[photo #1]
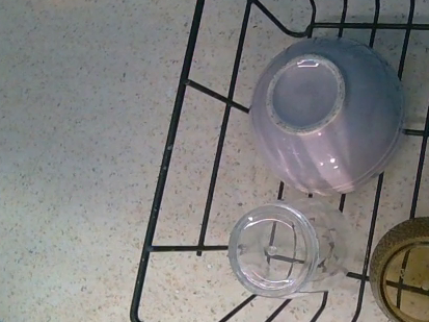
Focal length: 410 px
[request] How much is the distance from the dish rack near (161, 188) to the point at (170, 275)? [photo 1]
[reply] 15.0 cm
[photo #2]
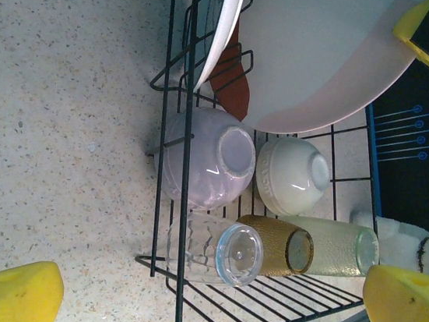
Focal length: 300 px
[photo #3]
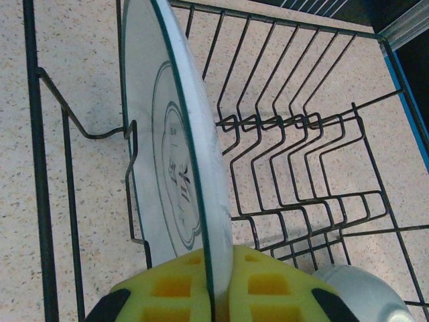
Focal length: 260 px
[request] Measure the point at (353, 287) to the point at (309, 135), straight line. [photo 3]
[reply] 19.5 cm
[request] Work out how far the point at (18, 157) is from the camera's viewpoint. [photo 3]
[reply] 21.7 cm
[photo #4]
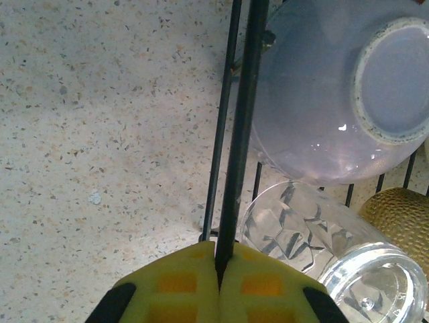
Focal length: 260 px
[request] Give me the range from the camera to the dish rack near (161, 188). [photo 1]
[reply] 26.3 cm
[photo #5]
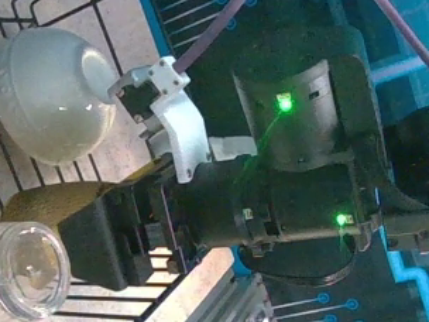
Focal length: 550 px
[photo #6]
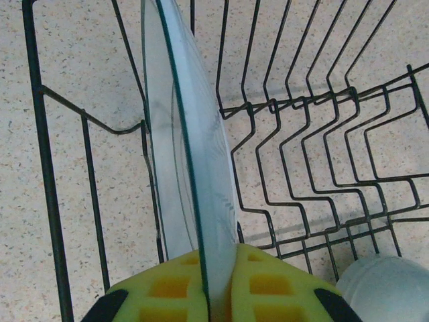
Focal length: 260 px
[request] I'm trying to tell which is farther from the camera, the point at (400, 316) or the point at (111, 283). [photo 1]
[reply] the point at (111, 283)
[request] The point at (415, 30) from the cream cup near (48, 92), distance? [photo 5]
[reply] 49.2 cm
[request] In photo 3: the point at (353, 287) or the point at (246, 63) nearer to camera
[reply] the point at (353, 287)
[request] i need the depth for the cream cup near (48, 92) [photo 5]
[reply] 41.2 cm
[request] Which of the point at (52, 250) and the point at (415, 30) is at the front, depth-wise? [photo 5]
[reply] the point at (52, 250)
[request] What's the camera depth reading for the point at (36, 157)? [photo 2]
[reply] 26.4 cm
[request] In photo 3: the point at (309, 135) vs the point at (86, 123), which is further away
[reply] the point at (309, 135)
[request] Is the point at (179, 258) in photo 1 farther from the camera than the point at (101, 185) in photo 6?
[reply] yes
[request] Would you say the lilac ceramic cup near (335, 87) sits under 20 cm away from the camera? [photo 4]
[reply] yes
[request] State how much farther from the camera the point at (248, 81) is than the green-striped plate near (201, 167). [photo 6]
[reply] 23.5 cm
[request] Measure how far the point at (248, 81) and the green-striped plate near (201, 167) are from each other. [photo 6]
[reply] 25.6 cm
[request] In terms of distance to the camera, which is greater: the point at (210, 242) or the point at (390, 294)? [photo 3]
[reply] the point at (390, 294)
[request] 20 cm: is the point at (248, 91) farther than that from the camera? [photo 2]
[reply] yes
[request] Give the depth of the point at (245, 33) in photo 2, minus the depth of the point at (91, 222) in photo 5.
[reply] 5.7 cm
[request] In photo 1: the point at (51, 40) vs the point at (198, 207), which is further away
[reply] the point at (51, 40)
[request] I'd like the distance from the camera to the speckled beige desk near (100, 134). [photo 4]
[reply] 16.9 cm
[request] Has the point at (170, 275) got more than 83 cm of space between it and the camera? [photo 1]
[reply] no
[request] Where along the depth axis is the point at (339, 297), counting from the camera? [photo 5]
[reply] 81.7 cm
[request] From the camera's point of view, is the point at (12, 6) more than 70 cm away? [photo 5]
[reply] no
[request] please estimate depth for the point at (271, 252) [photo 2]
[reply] 32.6 cm
